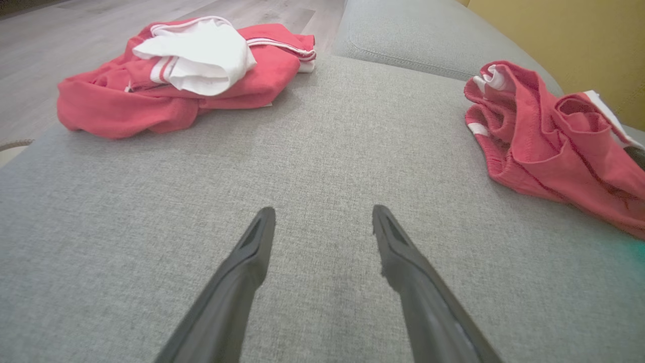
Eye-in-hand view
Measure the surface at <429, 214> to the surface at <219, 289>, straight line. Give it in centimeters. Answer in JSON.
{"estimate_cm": 14.3}
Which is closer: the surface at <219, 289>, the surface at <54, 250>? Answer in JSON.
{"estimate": "surface at <219, 289>"}
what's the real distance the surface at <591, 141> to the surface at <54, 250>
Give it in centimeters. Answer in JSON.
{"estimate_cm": 32.7}
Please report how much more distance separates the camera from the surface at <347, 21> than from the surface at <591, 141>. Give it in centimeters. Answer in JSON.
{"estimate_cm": 53.6}
